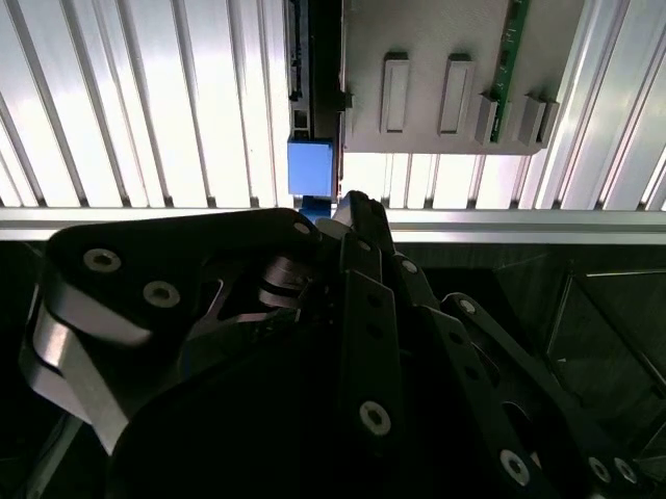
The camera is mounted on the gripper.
depth of the surface at 242,186: 37.0 cm
closest to lens, the surface at 253,70 or the surface at 177,194: The surface at 253,70
camera-to-surface at 612,458 distance: 8.6 cm
the surface at 94,242 vs the surface at 55,32 farther: The surface at 55,32
